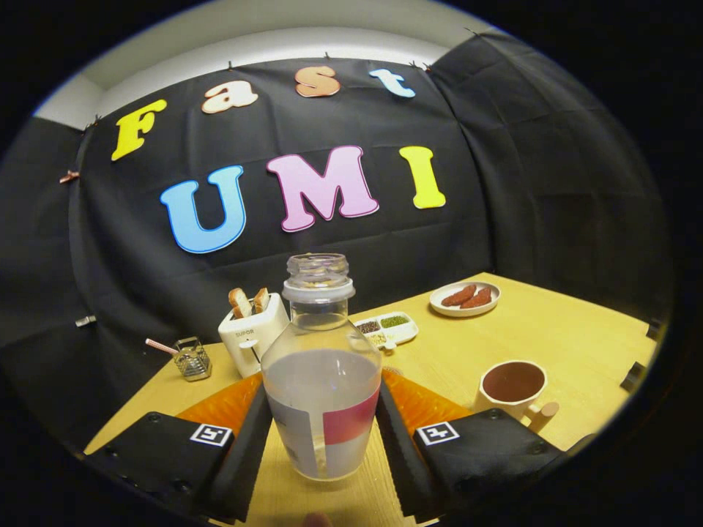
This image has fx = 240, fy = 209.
the white toaster at column 252, row 333 depth value = 384 mm.
the surface at column 143, row 292 depth (from camera) = 624 mm.
the small divided dish at column 387, row 327 camera range = 534 mm.
